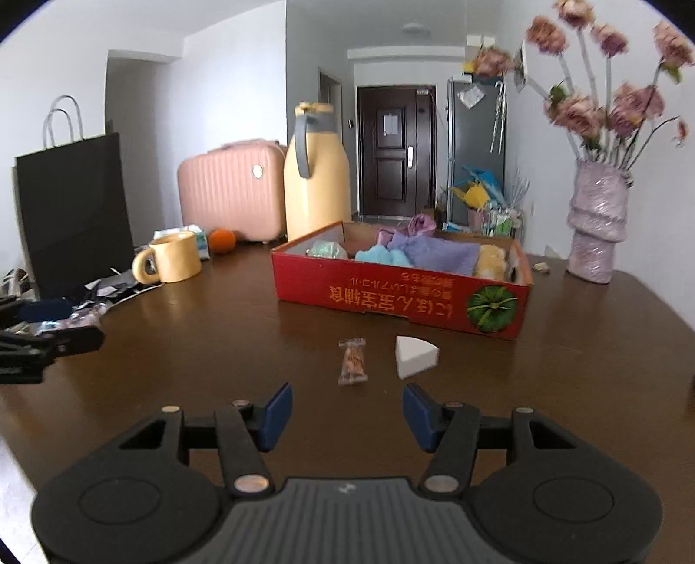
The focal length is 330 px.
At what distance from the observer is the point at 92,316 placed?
15.47 inches

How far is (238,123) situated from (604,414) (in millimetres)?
3364

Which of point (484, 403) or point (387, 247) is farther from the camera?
point (387, 247)

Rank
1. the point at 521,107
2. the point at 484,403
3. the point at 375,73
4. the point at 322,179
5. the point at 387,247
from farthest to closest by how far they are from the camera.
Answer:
the point at 375,73 → the point at 521,107 → the point at 322,179 → the point at 387,247 → the point at 484,403

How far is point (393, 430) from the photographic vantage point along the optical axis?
0.236m

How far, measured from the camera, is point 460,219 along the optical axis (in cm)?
294.9

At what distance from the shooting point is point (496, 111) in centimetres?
235.8

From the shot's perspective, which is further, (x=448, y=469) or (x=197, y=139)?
(x=197, y=139)

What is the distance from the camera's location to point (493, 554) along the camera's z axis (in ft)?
0.127

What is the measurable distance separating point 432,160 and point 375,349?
4686 mm

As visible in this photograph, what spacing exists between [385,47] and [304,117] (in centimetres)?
443.7

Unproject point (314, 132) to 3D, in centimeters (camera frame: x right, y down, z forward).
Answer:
(-6.6, -34.7, 55.5)

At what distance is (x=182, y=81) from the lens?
254.1 cm

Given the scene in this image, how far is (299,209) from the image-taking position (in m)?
0.622

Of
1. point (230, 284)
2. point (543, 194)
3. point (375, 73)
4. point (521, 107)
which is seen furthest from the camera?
point (375, 73)

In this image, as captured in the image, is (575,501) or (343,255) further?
(343,255)

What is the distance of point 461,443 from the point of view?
0.076 m

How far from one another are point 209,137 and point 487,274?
337.0 centimetres

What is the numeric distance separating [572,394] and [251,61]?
3418mm

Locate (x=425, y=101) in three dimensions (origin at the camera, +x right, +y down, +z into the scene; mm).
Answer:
(1126, -3063, 3882)

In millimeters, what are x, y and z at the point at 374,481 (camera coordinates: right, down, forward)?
(5, 36, 61)

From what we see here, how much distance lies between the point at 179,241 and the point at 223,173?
246 millimetres

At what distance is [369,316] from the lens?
0.402 metres
